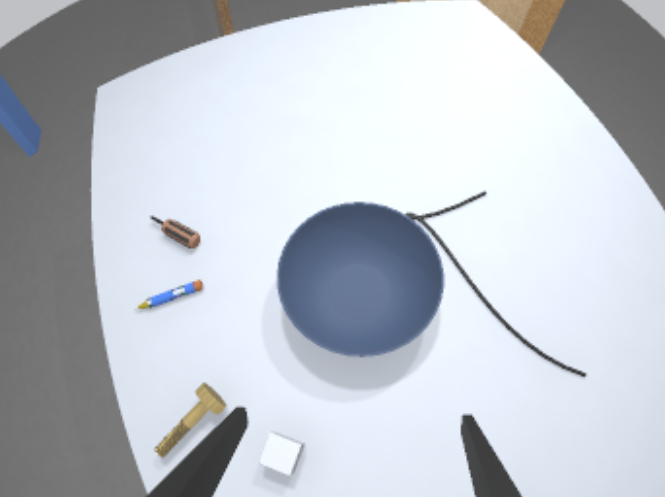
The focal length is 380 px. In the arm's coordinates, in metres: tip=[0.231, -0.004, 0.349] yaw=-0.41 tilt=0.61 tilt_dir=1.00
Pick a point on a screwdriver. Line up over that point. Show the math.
Screwdriver: pixel (179, 231)
Spot straight below the gripper: (348, 425)
Error right in the picture ~ -0.240 m
Error up in the picture ~ 0.231 m
Picture right, in the arm's axes = (cos(yaw), sin(yaw)) = (cos(-0.41), sin(-0.41)) = (0.917, -0.399)
Picture up, in the arm's axes = (-sin(yaw), cos(yaw)) = (0.399, 0.917)
Move = error right * picture right + error up * picture up = -0.240 * (0.917, -0.399) + 0.231 * (0.399, 0.917) = (-0.128, 0.308) m
Goal = tip + move = (0.231, -0.004) + (-0.128, 0.308) = (0.103, 0.304) m
Length of the move = sqrt((-0.128)**2 + 0.308**2) = 0.334 m
Lined up before moving (within 0.02 m)? 0.334 >= 0.02, so no
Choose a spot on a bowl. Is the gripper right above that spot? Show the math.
Bowl: pixel (360, 278)
Spot straight below the gripper: (348, 425)
Error right in the picture ~ 0.007 m
Error up in the picture ~ 0.181 m
Picture right, in the arm's axes = (cos(yaw), sin(yaw)) = (cos(-0.41), sin(-0.41)) = (0.917, -0.399)
Picture up, in the arm's axes = (-sin(yaw), cos(yaw)) = (0.399, 0.917)
Move = error right * picture right + error up * picture up = 0.007 * (0.917, -0.399) + 0.181 * (0.399, 0.917) = (0.079, 0.163) m
Goal = tip + move = (0.231, -0.004) + (0.079, 0.163) = (0.310, 0.159) m
Length of the move = sqrt(0.079**2 + 0.163**2) = 0.181 m
Lined up (within 0.02 m)? 0.181 >= 0.02, so no
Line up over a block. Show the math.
Block: pixel (280, 453)
Spot straight below the gripper: (348, 425)
Error right in the picture ~ -0.072 m
Error up in the picture ~ -0.033 m
Picture right, in the arm's axes = (cos(yaw), sin(yaw)) = (cos(-0.41), sin(-0.41)) = (0.917, -0.399)
Picture up, in the arm's axes = (-sin(yaw), cos(yaw)) = (0.399, 0.917)
Move = error right * picture right + error up * picture up = -0.072 * (0.917, -0.399) + (-0.033) * (0.399, 0.917) = (-0.079, -0.002) m
Goal = tip + move = (0.231, -0.004) + (-0.079, -0.002) = (0.152, -0.006) m
Length of the move = sqrt((-0.079)**2 + (-0.002)**2) = 0.079 m
Lined up before moving (within 0.02 m)? 0.079 >= 0.02, so no
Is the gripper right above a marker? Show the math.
Marker: pixel (172, 294)
Spot straight below the gripper: (348, 425)
Error right in the picture ~ -0.234 m
Error up in the picture ~ 0.146 m
Picture right, in the arm's axes = (cos(yaw), sin(yaw)) = (cos(-0.41), sin(-0.41)) = (0.917, -0.399)
Picture up, in the arm's axes = (-sin(yaw), cos(yaw)) = (0.399, 0.917)
Move = error right * picture right + error up * picture up = -0.234 * (0.917, -0.399) + 0.146 * (0.399, 0.917) = (-0.156, 0.227) m
Goal = tip + move = (0.231, -0.004) + (-0.156, 0.227) = (0.075, 0.223) m
Length of the move = sqrt((-0.156)**2 + 0.227**2) = 0.275 m
Lined up (within 0.02 m)? 0.275 >= 0.02, so no
